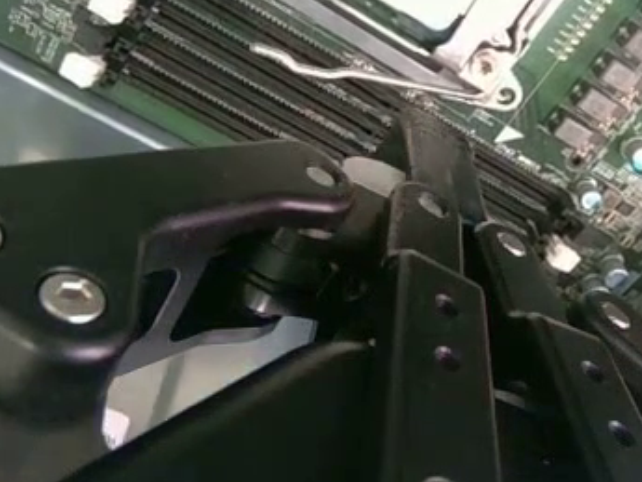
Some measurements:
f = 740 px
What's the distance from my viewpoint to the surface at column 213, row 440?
The depth is 70 mm.
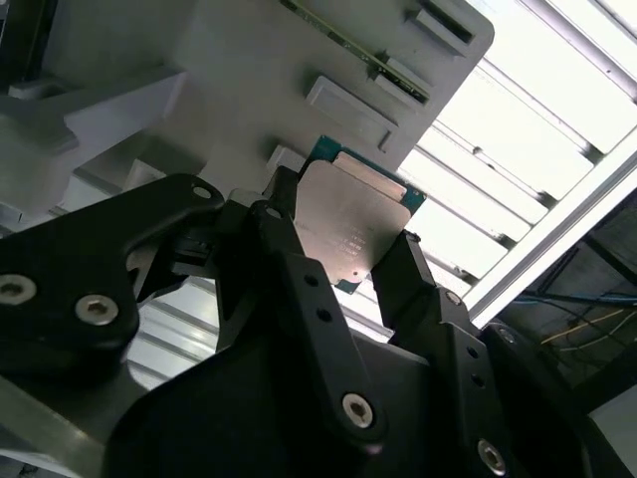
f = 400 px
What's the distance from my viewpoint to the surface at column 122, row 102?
The depth is 168 mm.
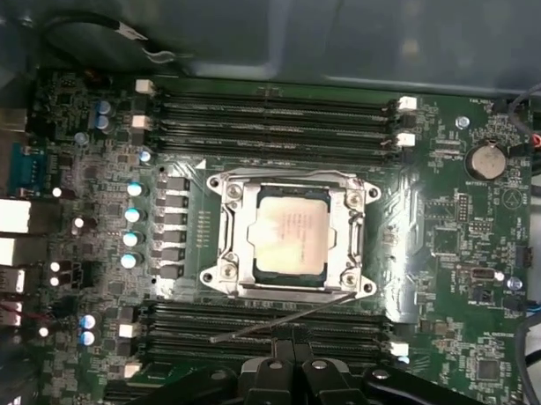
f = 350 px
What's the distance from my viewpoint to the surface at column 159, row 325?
The depth is 203 mm.
